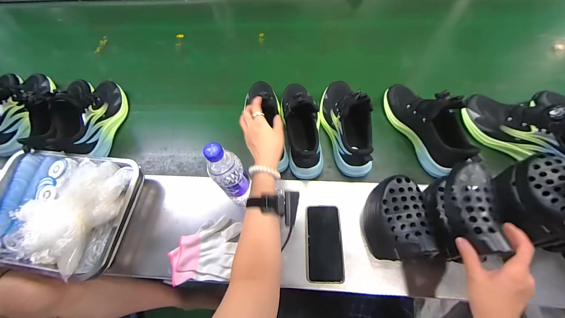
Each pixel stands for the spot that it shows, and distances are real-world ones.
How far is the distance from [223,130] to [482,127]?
2.356ft

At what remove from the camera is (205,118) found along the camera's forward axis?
2.558ft

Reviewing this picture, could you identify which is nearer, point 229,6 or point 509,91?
point 509,91

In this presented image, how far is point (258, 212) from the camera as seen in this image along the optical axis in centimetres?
42.3

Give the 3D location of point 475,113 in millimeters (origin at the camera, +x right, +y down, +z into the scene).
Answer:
(497, -117, 628)

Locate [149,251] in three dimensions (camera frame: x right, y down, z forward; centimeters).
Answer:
(-33.0, 22.9, 60.4)

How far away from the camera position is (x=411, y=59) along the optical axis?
0.842 meters

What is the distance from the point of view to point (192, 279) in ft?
1.664

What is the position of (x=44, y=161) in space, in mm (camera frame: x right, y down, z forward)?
(-574, 6, 587)

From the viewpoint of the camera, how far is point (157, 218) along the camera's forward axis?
2.062ft

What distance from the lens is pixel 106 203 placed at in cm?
47.5

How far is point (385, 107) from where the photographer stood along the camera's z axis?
2.257ft

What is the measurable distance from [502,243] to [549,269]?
299 mm

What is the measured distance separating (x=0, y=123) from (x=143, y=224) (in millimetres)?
465

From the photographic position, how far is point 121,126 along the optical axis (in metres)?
0.714

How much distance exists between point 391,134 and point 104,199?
2.264 feet

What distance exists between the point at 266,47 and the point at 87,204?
0.699m

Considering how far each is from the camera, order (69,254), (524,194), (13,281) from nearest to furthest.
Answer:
(524,194) → (69,254) → (13,281)

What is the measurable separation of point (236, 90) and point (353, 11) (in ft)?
2.019

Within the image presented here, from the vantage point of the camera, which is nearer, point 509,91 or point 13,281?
point 13,281

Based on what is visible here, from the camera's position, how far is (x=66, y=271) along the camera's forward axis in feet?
1.473

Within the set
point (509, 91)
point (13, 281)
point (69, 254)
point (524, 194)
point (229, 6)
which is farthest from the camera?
point (229, 6)

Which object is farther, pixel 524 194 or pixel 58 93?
pixel 58 93
